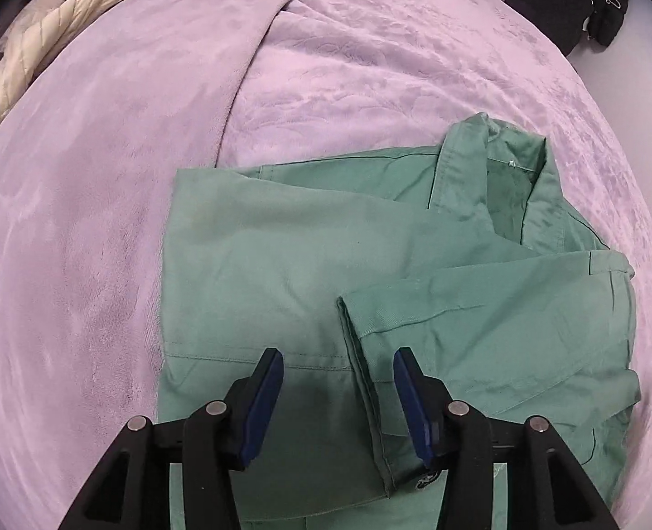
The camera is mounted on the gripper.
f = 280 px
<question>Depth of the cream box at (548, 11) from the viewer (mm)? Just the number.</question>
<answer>Cream box not found</answer>
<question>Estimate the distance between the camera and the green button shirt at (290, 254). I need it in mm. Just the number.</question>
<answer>156</answer>
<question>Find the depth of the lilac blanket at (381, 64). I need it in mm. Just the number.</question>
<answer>233</answer>
